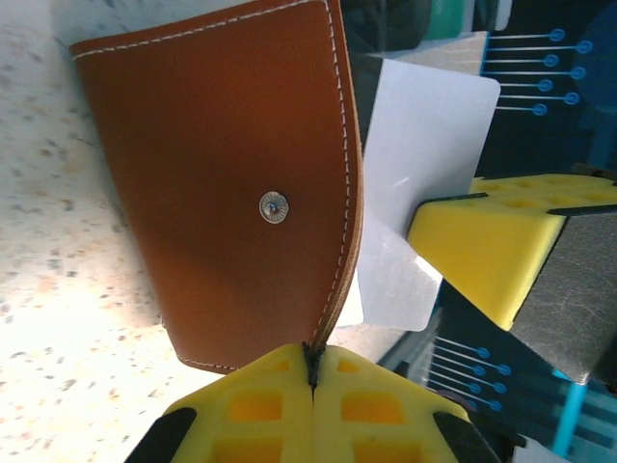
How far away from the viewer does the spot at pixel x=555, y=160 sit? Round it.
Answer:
The spot at pixel x=555, y=160 sits about 0.59 m away.
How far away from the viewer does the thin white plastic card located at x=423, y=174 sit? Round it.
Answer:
The thin white plastic card located at x=423, y=174 sits about 0.11 m away.
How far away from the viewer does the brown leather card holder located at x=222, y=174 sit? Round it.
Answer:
The brown leather card holder located at x=222, y=174 sits about 0.10 m away.
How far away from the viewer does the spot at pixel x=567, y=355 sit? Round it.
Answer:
The spot at pixel x=567, y=355 sits about 0.11 m away.
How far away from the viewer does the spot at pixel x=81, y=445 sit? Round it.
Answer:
The spot at pixel x=81, y=445 sits about 0.13 m away.
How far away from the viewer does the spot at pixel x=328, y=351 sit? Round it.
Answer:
The spot at pixel x=328, y=351 sits about 0.09 m away.
